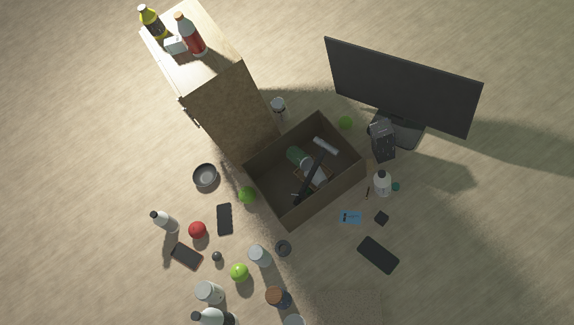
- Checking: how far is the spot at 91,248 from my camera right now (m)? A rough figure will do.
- From the viewpoint of this photo, the spot at 91,248 is 1.8 m away.
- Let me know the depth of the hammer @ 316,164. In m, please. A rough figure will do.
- From the viewpoint of this photo, the hammer @ 316,164 is 1.6 m away.
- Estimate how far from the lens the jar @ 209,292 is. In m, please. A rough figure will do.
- Looking through the camera, the jar @ 209,292 is about 1.5 m away.
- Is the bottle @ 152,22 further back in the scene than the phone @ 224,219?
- No
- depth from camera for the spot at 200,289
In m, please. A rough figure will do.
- In camera coordinates, the spot at 200,289 has a depth of 1.5 m.
